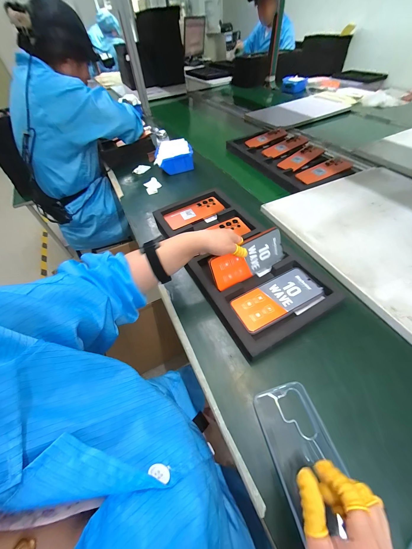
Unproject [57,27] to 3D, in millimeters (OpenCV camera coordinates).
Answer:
(-464, -770, 660)

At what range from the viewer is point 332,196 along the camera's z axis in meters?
0.61

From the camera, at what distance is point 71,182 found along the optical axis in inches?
34.68

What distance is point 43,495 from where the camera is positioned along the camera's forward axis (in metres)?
0.14

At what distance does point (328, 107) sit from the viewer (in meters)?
1.25

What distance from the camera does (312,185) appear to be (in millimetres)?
660

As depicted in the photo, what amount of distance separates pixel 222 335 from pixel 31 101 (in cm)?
99.6

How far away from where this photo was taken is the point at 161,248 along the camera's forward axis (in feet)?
1.19

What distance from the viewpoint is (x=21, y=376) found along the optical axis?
0.572ft

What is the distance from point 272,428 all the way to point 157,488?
191mm

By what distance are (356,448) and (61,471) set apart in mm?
341

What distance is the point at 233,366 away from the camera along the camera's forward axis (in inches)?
14.37

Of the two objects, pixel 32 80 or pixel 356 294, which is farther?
pixel 32 80

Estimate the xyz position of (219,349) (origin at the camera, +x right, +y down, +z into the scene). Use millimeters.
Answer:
(24, 136, 385)

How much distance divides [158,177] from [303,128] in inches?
31.70

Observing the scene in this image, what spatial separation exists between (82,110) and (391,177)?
1038 millimetres

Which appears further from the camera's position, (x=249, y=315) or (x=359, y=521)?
(x=249, y=315)

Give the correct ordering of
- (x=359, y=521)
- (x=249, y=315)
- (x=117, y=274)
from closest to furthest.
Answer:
(x=359, y=521)
(x=117, y=274)
(x=249, y=315)

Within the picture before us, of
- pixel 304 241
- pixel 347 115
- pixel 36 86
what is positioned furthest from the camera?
pixel 347 115

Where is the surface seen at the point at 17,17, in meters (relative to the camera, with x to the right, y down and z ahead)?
(-0.578, -0.790, 0.649)

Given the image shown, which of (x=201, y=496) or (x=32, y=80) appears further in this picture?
(x=32, y=80)

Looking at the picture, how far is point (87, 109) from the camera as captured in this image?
2.380 feet

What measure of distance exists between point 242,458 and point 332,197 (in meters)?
0.65
